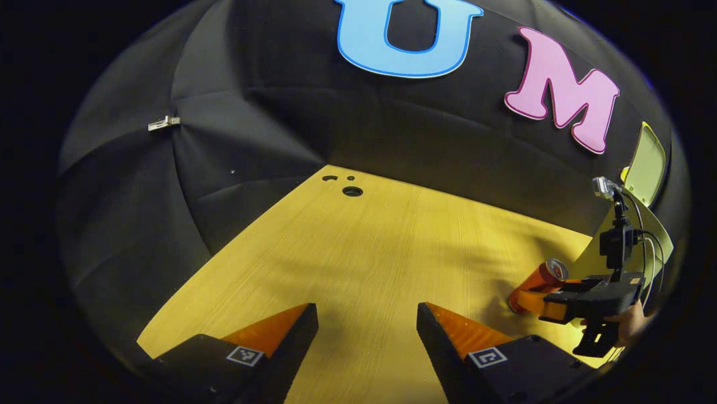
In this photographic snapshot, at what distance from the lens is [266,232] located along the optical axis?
383 mm

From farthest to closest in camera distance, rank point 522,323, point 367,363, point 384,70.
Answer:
1. point 384,70
2. point 522,323
3. point 367,363

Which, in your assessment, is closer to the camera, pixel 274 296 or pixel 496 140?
pixel 274 296

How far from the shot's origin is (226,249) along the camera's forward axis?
0.326 meters

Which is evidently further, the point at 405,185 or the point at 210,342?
the point at 405,185

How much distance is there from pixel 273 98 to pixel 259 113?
0.067 metres

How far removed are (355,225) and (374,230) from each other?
4.2cm

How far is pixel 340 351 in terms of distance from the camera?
201 mm

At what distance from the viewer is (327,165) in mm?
683

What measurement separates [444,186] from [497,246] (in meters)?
0.248

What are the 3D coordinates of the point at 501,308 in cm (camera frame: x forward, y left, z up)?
(26.2, -24.9, -20.6)

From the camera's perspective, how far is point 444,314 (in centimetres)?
11.6

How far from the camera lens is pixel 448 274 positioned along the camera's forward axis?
339 millimetres

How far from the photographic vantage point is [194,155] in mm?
454

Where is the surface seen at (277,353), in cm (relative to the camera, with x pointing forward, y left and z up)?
(7.4, 4.1, -8.4)

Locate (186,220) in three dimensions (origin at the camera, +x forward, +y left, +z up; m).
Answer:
(0.469, 0.506, -0.050)

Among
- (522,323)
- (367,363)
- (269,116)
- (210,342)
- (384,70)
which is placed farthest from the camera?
(269,116)

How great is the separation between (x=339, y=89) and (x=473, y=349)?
57.3 cm

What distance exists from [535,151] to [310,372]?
0.667m

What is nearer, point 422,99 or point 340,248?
point 340,248

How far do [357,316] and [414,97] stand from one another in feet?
1.653

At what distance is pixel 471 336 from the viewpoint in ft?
0.273

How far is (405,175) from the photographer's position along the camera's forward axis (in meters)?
0.598
